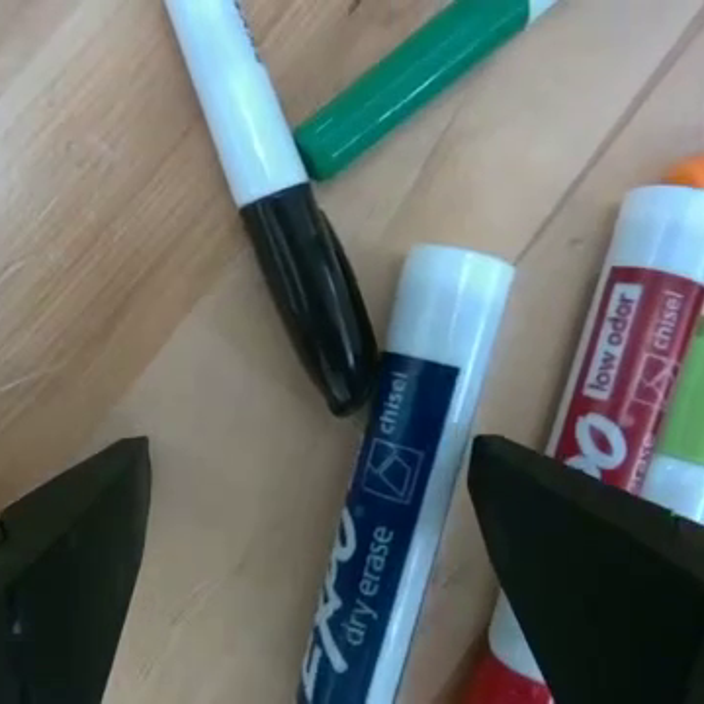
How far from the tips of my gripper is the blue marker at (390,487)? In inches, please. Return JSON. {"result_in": 0.6}
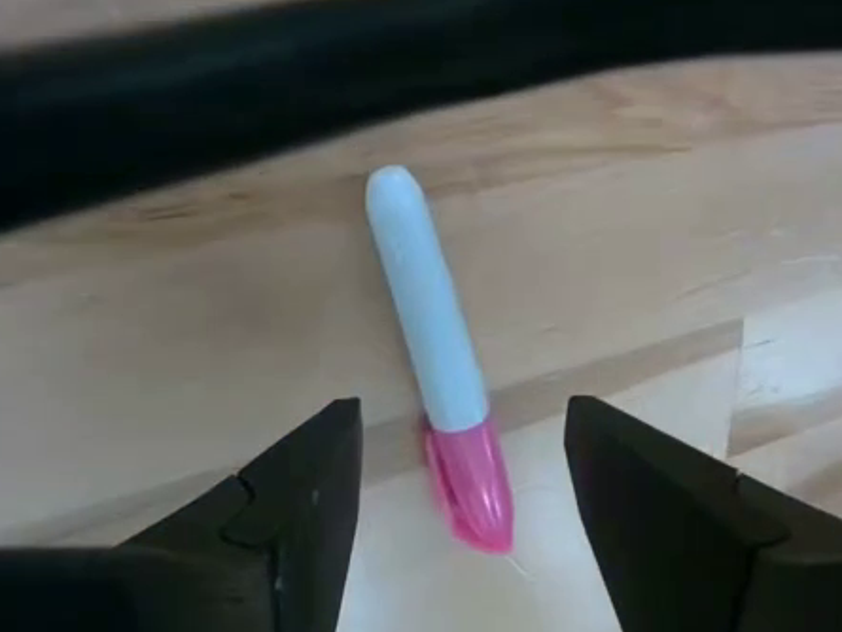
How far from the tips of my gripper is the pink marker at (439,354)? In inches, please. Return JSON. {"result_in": 0.6}
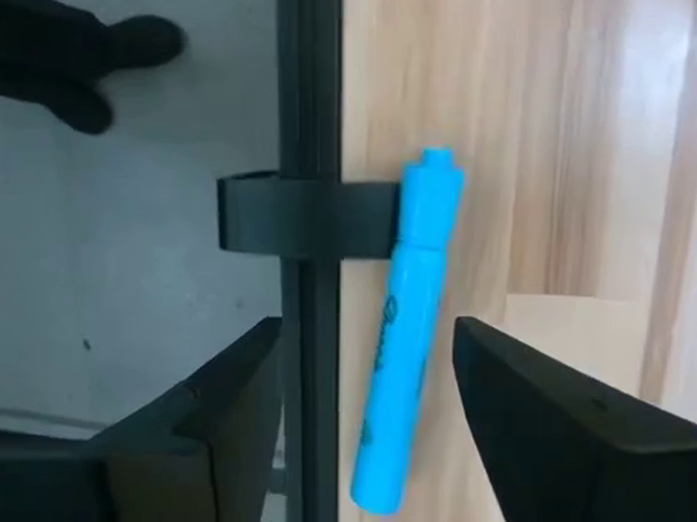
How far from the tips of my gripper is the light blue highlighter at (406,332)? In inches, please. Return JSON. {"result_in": 1.8}
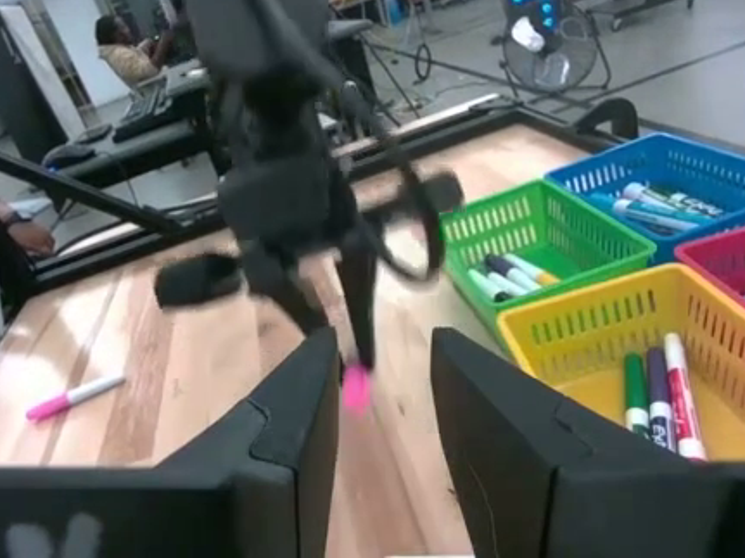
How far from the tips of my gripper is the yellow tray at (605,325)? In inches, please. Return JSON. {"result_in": 10.7}
